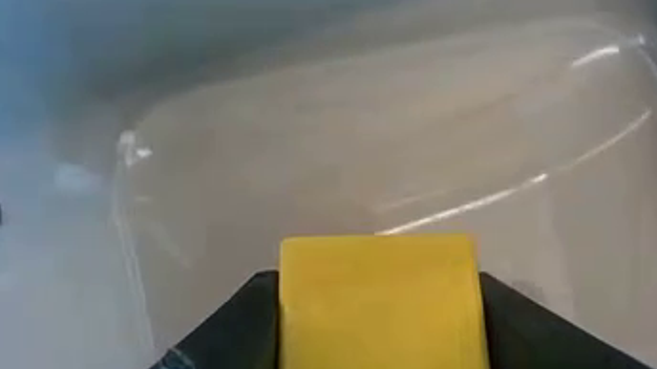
| farther from lens, the spot at x=560, y=364 or the spot at x=619, y=159 | the spot at x=619, y=159 |
| less depth (the spot at x=90, y=58 vs the spot at x=497, y=283) | the spot at x=497, y=283 |
| the spot at x=541, y=155 distance from lens | 13.6 centimetres |
| distance between the spot at x=619, y=159 and the spot at x=497, y=283 | 5.8 centimetres |
